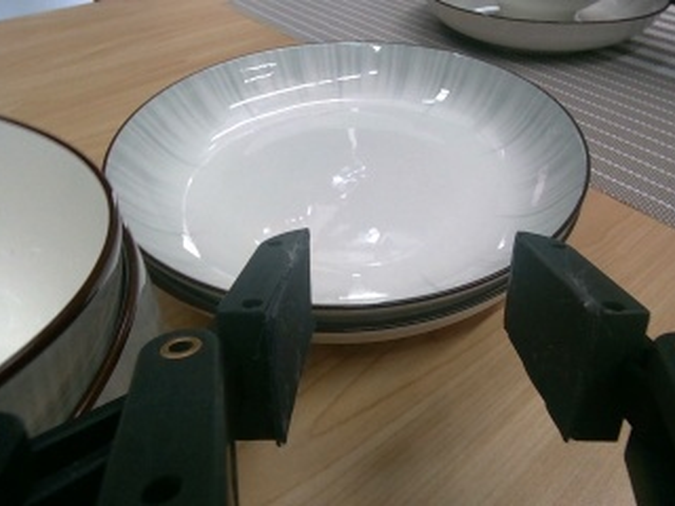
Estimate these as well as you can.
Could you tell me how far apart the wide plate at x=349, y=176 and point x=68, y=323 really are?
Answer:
~15.1 cm.
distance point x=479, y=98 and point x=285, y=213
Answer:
~11.1 cm.
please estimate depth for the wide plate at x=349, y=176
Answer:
~20.7 cm.
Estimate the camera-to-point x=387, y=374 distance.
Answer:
~14.6 cm.
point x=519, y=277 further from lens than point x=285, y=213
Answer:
No.
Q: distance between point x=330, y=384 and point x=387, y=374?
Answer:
~1.8 cm.
